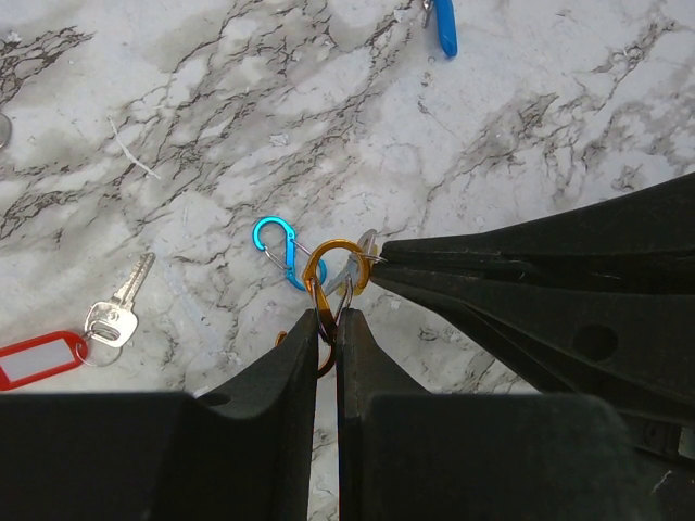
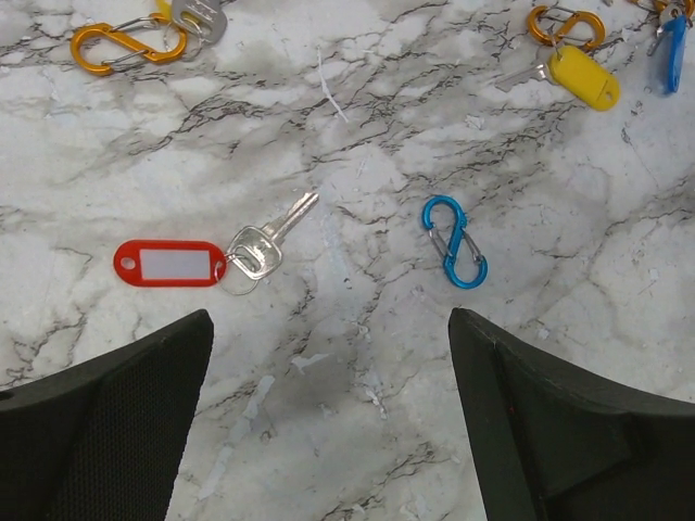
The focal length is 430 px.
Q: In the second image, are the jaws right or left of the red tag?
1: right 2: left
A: 1: right
